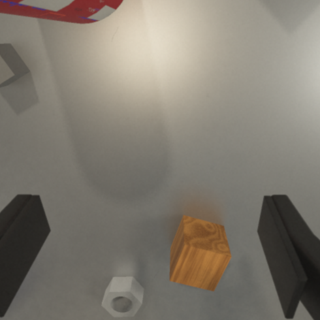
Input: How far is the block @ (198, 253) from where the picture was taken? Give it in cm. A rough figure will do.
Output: 20
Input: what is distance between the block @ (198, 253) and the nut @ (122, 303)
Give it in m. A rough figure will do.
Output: 0.11
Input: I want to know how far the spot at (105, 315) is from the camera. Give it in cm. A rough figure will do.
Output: 29
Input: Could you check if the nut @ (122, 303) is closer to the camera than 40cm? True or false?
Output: true
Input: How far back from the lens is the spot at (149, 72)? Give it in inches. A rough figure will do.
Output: 7
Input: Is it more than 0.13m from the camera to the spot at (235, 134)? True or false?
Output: true
